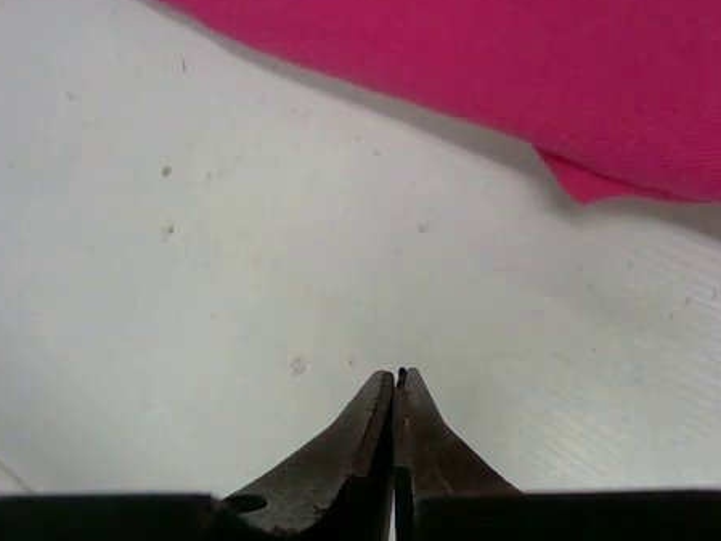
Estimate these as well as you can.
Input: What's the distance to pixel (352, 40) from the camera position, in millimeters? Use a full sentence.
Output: The camera is separated from pixel (352, 40) by 228 mm.
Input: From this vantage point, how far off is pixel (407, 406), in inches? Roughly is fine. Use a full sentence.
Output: Pixel (407, 406) sits 4 in from the camera.
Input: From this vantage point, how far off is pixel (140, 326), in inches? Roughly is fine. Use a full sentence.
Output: From where the picture was taken, pixel (140, 326) is about 12 in away.
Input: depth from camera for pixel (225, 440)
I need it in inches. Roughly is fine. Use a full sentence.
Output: From the lens, pixel (225, 440) is about 12 in away.
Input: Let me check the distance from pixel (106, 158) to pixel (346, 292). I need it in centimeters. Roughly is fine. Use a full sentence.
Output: distance from pixel (106, 158) to pixel (346, 292) is roughly 14 cm
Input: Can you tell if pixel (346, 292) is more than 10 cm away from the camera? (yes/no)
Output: yes
